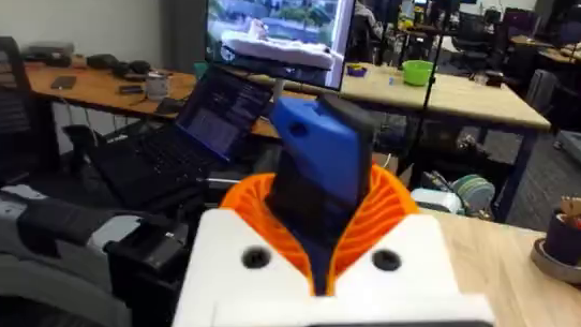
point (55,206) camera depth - 42 centimeters
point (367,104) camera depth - 217 centimeters
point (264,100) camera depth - 96 centimeters
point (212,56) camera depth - 176 centimeters
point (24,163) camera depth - 170 centimeters
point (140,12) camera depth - 323 centimeters
